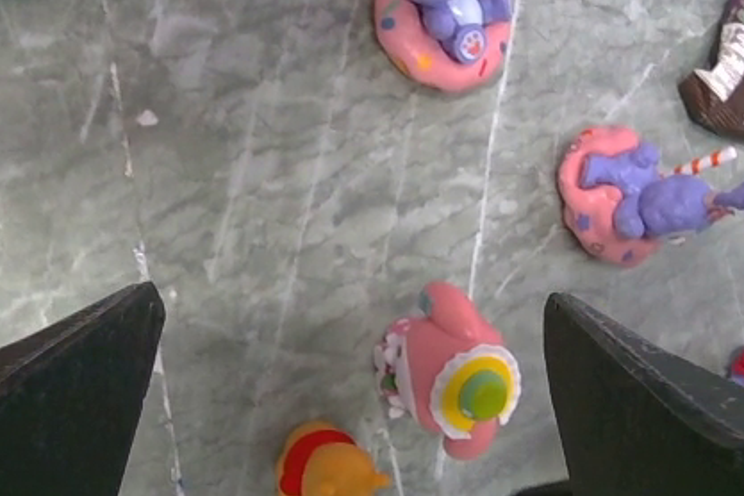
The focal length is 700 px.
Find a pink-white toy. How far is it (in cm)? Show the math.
Location: (443, 364)
Endpoints: (415, 418), (487, 323)
Span in the image = sqrt((487 - 415)^2 + (418 - 323)^2) = 119 px
Real span ≈ 3.9 cm
Distance from the camera = focal length * real span / span in the image = 700 * 3.9 / 119 = 22.9 cm
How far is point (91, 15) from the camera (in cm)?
23.9
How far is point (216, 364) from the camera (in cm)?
24.4
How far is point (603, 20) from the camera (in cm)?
33.9
